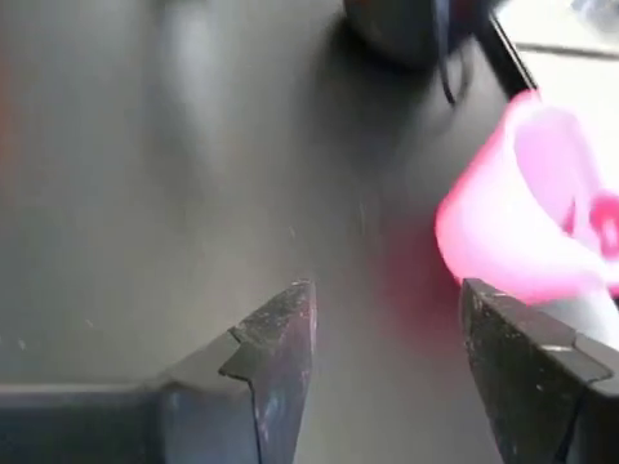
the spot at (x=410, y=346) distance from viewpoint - 12 inches
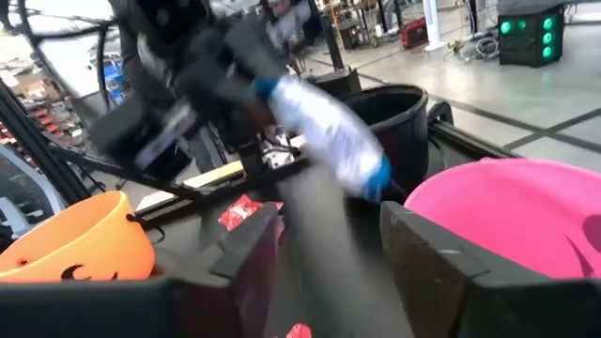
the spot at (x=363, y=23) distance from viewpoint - 204 inches
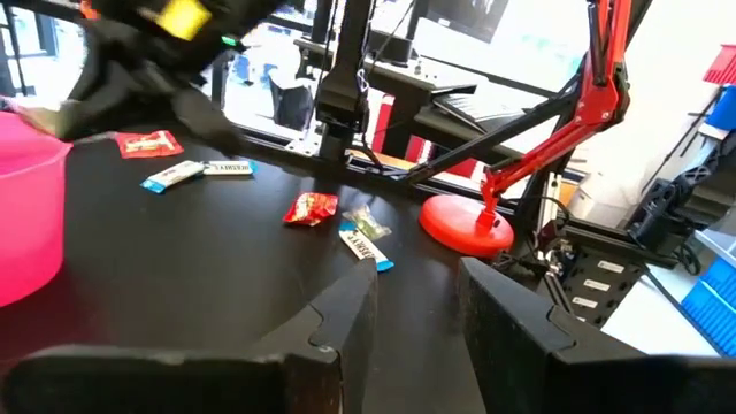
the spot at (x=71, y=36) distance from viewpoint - 121 inches
